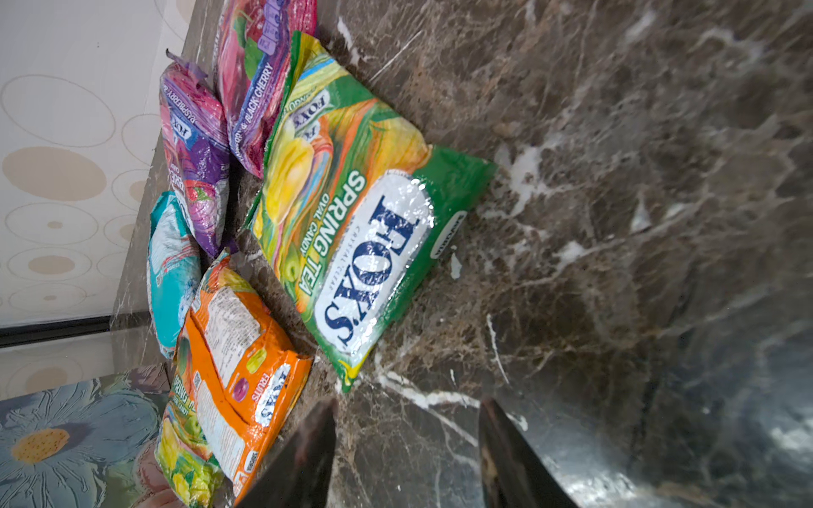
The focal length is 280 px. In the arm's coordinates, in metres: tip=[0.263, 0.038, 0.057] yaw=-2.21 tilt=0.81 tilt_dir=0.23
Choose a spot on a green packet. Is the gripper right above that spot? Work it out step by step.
Green packet: at (365, 200)
Where the gripper would land: (467, 369)
Error right in the picture ≈ -0.033 m
Error up in the picture ≈ 0.073 m
Picture right, in the arm's axes = (cos(yaw), sin(yaw)) = (cos(-2.21), sin(-2.21)) = (-0.597, -0.803)
Picture up, in the arm's axes = (-sin(yaw), cos(yaw)) = (0.803, -0.597)
Move = error right · picture right + error up · picture up = -0.033 · (-0.597, -0.803) + 0.073 · (0.803, -0.597) = (0.078, -0.017) m
Target = tip + move = (0.263, 0.038) + (0.078, -0.017) = (0.341, 0.021) m
Length of the move = √(0.078² + (-0.017)²) = 0.080 m
Lined up (within 0.02 m)? 0.080 ≥ 0.02, so no
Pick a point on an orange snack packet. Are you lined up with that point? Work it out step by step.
Orange snack packet: at (250, 376)
Where the gripper would land: (467, 369)
Error right in the picture ≈ -0.145 m
Error up in the picture ≈ -0.027 m
Picture right, in the arm's axes = (cos(yaw), sin(yaw)) = (cos(-2.21), sin(-2.21)) = (-0.597, -0.803)
Picture up, in the arm's axes = (-sin(yaw), cos(yaw)) = (0.803, -0.597)
Move = error right · picture right + error up · picture up = -0.145 · (-0.597, -0.803) + (-0.027) · (0.803, -0.597) = (0.065, 0.133) m
Target = tip + move = (0.263, 0.038) + (0.065, 0.133) = (0.328, 0.171) m
Length of the move = √(0.065² + 0.133²) = 0.148 m
Lined up (within 0.02 m)? 0.148 ≥ 0.02, so no
